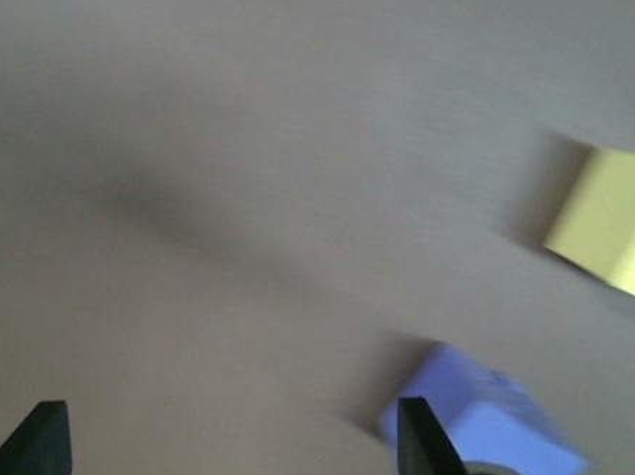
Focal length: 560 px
> How far is it, along the gripper's heading, from the fingertips to the blue-purple block seen at [493, 423]?
a. 5.2 cm
b. 8.4 cm
c. 13.4 cm
b.
> Is the blue-purple block seen at [493, 423] located at the right of the gripper, in this picture?
a. Yes
b. No
a.
